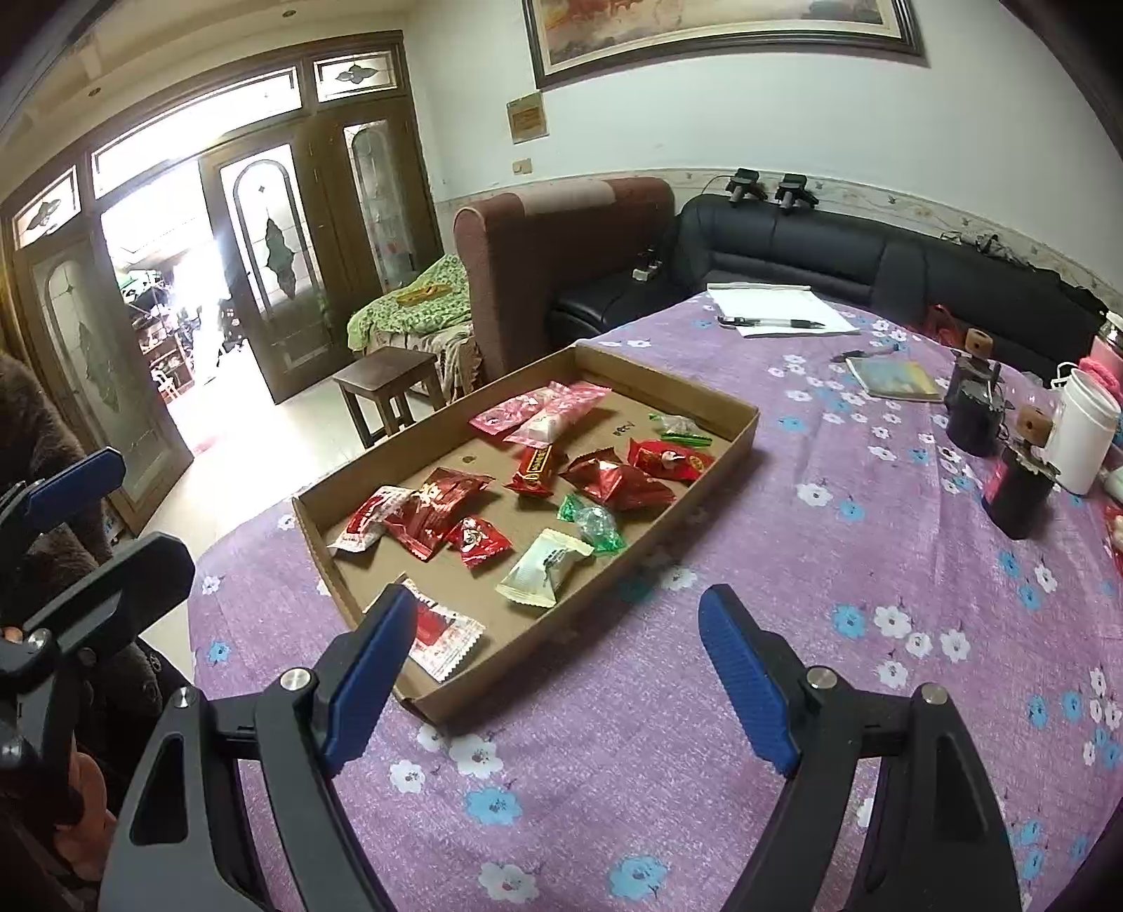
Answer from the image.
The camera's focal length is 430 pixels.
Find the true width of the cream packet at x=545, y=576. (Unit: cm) Approximately 2.7 cm.
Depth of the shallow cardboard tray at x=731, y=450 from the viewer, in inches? Approximately 10.6 in.
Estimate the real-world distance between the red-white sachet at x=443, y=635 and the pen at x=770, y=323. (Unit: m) I get 0.535 m.
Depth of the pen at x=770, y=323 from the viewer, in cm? I'd estimate 50.5 cm.
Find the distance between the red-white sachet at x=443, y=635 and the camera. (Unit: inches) 8.5 in or so.
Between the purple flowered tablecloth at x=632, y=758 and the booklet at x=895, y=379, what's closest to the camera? The nearer one is the purple flowered tablecloth.
